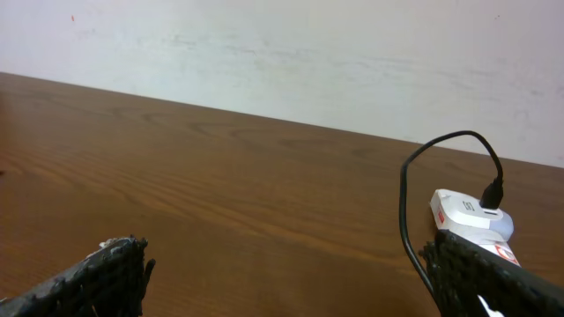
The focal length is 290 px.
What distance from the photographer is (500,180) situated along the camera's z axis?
0.308 meters

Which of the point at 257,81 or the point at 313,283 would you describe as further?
the point at 257,81

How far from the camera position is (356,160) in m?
0.508

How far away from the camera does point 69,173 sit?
421 mm

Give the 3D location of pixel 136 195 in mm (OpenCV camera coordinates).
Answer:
(-195, 52, 389)

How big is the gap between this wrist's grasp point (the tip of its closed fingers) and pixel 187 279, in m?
0.226

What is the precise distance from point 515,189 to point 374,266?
1.050ft

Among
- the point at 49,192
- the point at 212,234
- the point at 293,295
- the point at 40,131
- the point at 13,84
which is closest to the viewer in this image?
the point at 293,295

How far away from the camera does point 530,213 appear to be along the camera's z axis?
0.407 meters

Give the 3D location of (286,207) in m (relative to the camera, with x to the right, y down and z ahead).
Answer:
(0.010, 0.068, 0.388)

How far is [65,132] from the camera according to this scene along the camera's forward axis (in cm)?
53.3

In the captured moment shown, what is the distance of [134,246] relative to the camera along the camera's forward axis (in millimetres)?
91

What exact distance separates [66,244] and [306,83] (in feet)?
1.574

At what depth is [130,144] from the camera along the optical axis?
0.508 metres

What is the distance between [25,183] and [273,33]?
0.478m

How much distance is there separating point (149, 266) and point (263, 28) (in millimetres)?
476

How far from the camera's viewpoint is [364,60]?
550mm

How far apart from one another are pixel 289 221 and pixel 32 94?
2.389ft

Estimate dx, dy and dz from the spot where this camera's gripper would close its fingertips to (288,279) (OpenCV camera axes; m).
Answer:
(0.010, 0.089, 0.194)

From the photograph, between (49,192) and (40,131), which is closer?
(49,192)

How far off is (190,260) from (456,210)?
29.9cm

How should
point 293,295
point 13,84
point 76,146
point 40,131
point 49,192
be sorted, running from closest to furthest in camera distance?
1. point 293,295
2. point 49,192
3. point 76,146
4. point 40,131
5. point 13,84

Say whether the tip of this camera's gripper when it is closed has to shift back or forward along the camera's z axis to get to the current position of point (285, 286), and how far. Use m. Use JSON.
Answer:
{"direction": "forward", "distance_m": 0.188}

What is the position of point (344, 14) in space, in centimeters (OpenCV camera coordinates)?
(11.9, -26.2, 52.3)

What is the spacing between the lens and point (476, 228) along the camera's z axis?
0.308 meters

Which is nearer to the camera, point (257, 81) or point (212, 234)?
point (212, 234)

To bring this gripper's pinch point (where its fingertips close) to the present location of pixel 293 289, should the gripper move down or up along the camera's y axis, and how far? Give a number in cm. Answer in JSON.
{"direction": "down", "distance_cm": 9.5}
